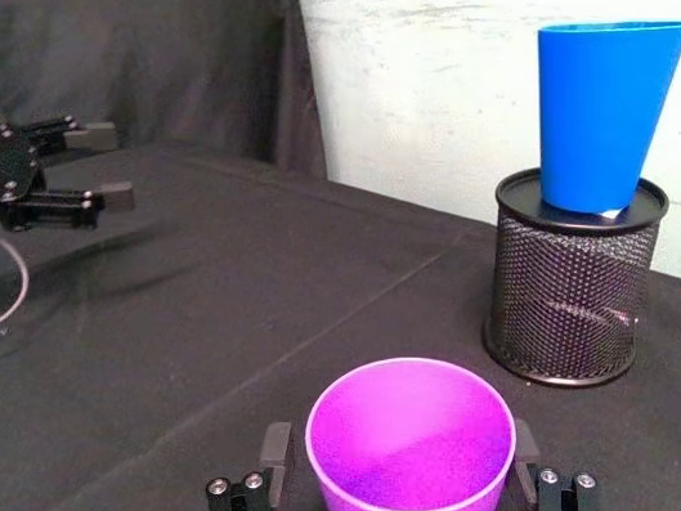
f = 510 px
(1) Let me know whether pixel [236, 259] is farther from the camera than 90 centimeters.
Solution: no
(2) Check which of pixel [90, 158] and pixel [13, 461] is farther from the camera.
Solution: pixel [90, 158]
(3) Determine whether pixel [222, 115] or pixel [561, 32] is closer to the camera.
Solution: pixel [561, 32]
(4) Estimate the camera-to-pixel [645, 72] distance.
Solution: 20.5 centimeters
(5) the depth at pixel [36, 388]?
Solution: 31.0 centimeters
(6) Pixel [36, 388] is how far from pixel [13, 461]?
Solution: 5.9 centimeters
